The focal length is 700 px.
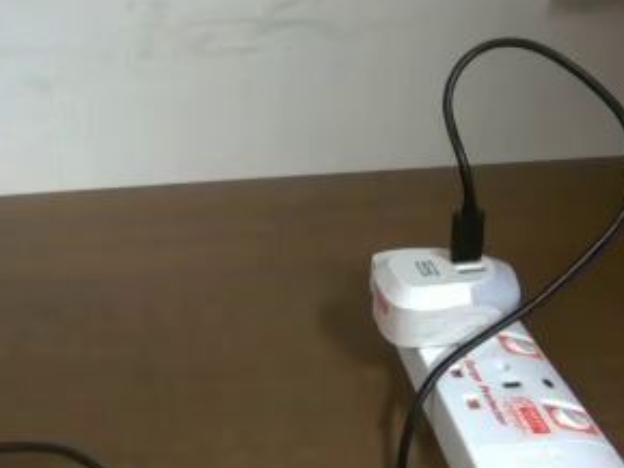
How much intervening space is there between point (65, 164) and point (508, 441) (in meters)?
0.434

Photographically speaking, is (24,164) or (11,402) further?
(24,164)

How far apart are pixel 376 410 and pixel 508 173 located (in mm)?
348

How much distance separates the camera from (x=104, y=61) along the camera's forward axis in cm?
56.0

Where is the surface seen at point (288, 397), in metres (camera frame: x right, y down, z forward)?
(-0.014, 0.087, 0.373)

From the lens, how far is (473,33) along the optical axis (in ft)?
2.014

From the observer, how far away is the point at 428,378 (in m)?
0.353

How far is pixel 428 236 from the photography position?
54.4 cm

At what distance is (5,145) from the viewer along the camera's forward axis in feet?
1.884

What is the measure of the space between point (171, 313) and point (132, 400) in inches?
3.31

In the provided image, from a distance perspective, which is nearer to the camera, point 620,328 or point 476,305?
point 476,305

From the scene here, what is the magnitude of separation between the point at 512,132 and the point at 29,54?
42.3 cm

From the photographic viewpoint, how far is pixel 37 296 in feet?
1.475

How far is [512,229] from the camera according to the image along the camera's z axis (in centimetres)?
55.8

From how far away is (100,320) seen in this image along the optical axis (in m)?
0.429

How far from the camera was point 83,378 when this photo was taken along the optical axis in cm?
37.7

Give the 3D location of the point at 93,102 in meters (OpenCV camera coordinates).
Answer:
(-0.183, -0.111, 0.573)

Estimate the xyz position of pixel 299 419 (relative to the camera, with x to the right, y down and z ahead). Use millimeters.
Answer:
(-7, 95, 358)

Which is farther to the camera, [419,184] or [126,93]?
[419,184]

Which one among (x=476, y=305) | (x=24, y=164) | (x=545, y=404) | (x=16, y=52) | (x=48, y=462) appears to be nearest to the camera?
(x=48, y=462)

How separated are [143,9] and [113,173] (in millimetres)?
144

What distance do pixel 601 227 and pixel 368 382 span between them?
267 millimetres

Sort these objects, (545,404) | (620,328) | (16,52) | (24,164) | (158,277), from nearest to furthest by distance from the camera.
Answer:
(545,404)
(620,328)
(158,277)
(16,52)
(24,164)
